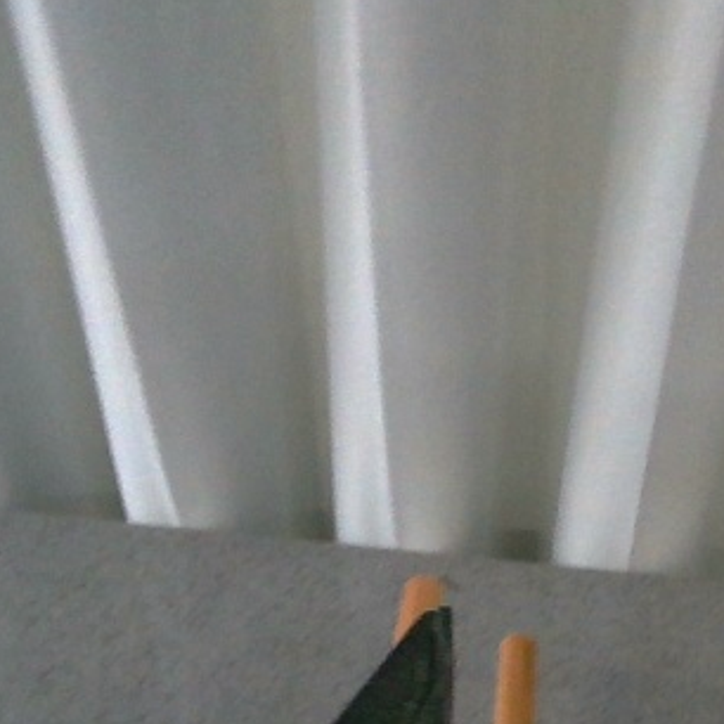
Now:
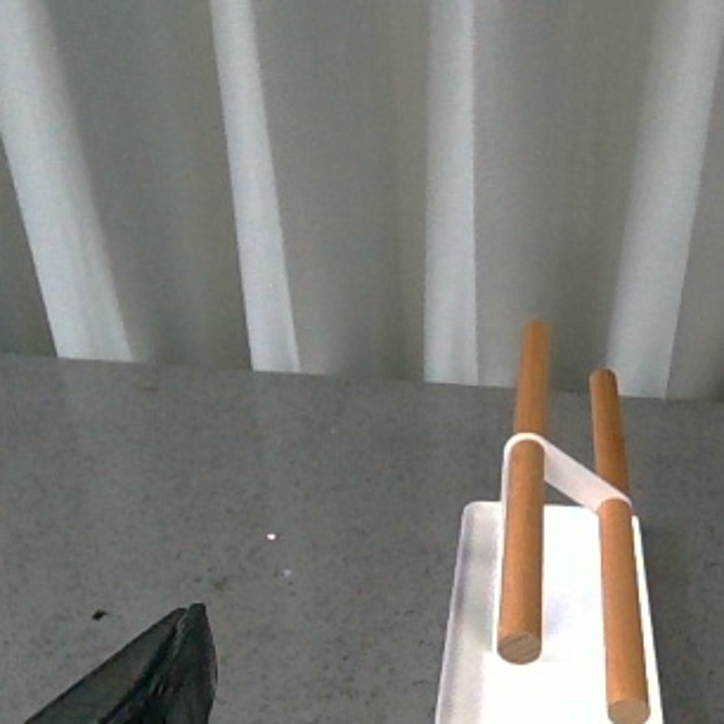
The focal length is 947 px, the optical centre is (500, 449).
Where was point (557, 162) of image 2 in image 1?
[487, 301]
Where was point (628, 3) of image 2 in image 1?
[577, 109]
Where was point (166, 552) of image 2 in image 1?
out of view
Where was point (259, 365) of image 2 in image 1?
[132, 515]
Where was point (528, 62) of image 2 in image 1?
[444, 184]
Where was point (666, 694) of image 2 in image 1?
out of view
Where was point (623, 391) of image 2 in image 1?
[577, 560]
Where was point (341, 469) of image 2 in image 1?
[203, 693]
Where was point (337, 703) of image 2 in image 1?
out of view
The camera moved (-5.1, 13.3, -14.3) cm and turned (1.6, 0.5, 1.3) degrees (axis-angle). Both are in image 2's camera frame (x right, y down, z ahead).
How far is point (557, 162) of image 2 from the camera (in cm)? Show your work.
Match in image 1: (487, 301)
Lens distortion: small
Corrected for the turn = (487, 301) rotated by (-1.6, -0.5, -1.3) degrees = (476, 328)
Shift in y = 328 − 162 = 166 px
Pixels from centre = 328 − 449 = -121 px
Depth = (focal length × move down − pixels from centre × move ahead) ÷ shift = (947 × 13.3 − (-121) × (-14.3)) ÷ 166 = (12595.1 − 1730.3) ÷ 166 = 10864.8 ÷ 166 = 65.5 cm
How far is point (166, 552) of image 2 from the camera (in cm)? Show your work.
Match in image 1: out of view, so can't triangulate
Depth by eye ≈ 55.2 cm
